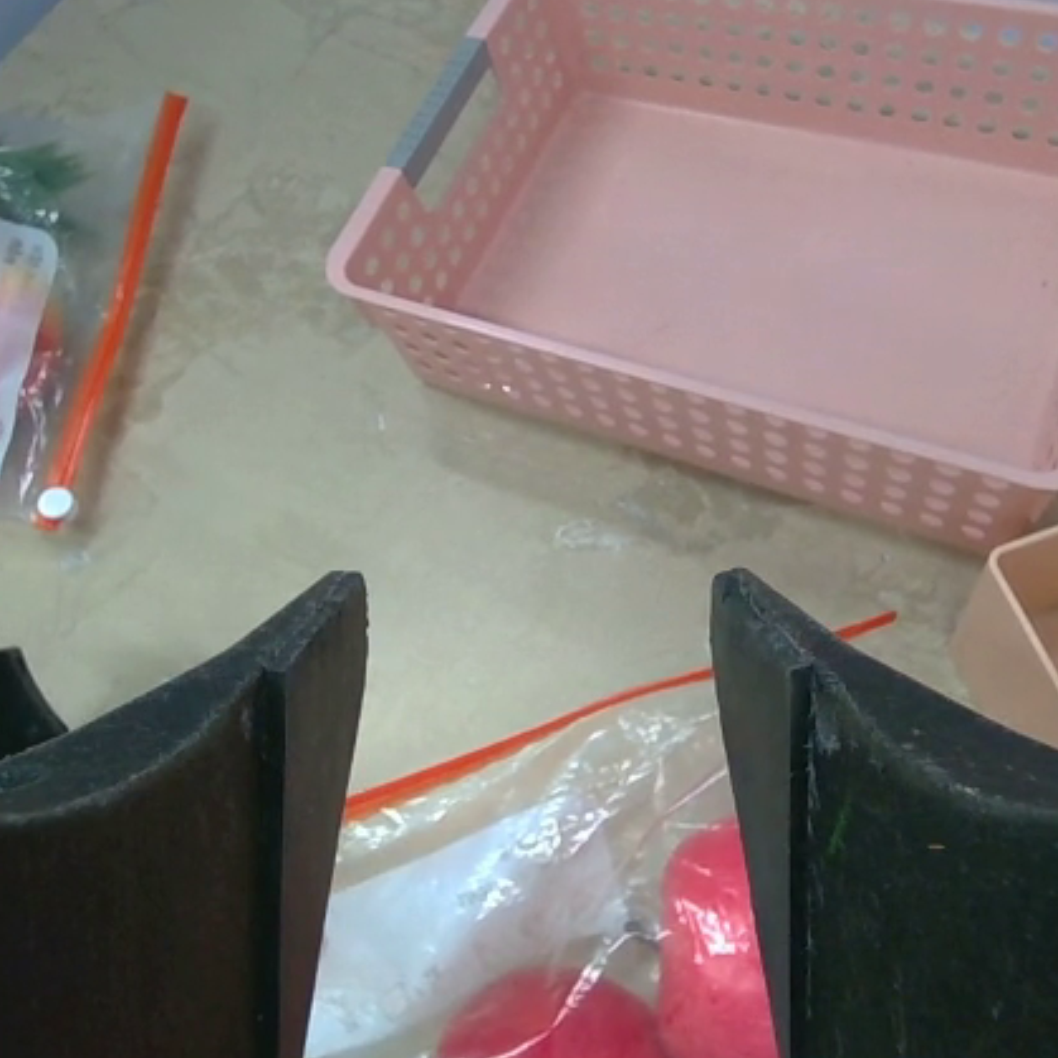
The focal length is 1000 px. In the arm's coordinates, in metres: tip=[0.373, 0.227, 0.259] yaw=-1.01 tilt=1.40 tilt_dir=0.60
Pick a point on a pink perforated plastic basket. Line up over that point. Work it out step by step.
Pink perforated plastic basket: at (781, 433)
Spot straight below the gripper: (689, 845)
Offset right in the picture ~ 0.048 m
Offset up in the picture ~ 0.128 m
Picture right, in the arm's axes = (cos(yaw), sin(yaw)) = (cos(-1.01), sin(-1.01)) = (0.532, -0.847)
Picture up, in the arm's axes = (-sin(yaw), cos(yaw)) = (0.847, 0.532)
Move = offset right * picture right + offset up * picture up = 0.048 * (0.532, -0.847) + 0.128 * (0.847, 0.532) = (0.134, 0.027) m
Target = tip + move = (0.373, 0.227) + (0.134, 0.027) = (0.507, 0.254) m
Distance to move = sqrt(0.134**2 + 0.027**2) = 0.137 m
Lined up before the move (within 0.02 m)? 0.137 >= 0.02, so no
